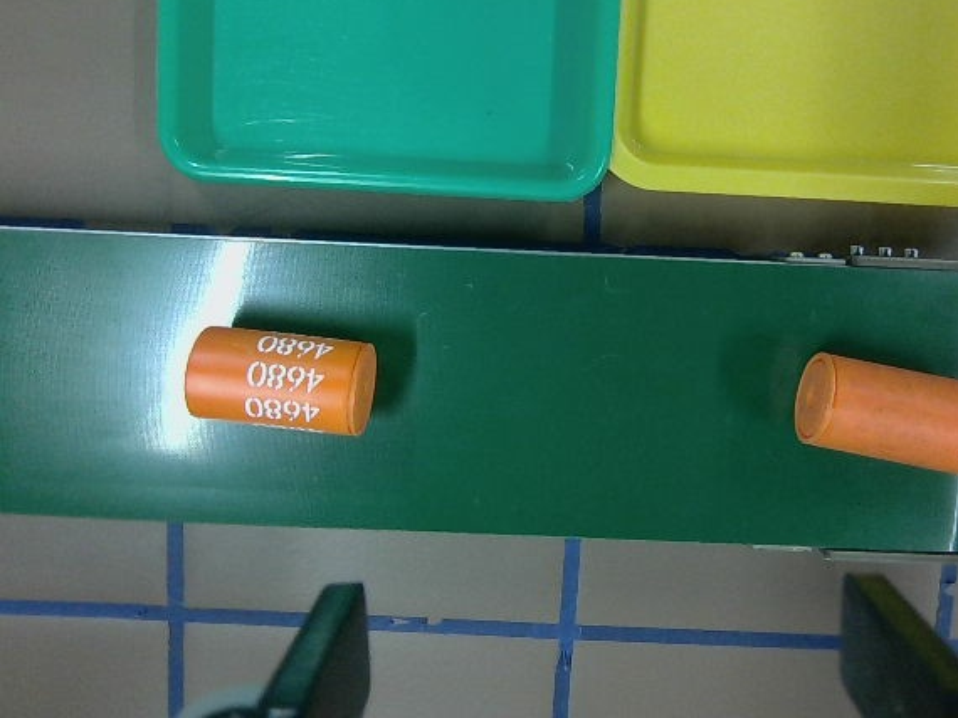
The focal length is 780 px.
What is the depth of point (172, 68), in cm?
42.9
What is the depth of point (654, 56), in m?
0.452
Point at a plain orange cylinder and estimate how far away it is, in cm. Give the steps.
Location: (861, 407)
Edge pixels: (886, 460), (904, 371)
Apparent size = √((904 − 886)² + (460 − 371)²) = 91 px
True size ≈ 4.5 cm
Distance = focal length × true size ÷ apparent size = 780 × 4.5 ÷ 91 = 38.6 cm
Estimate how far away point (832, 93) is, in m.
0.455
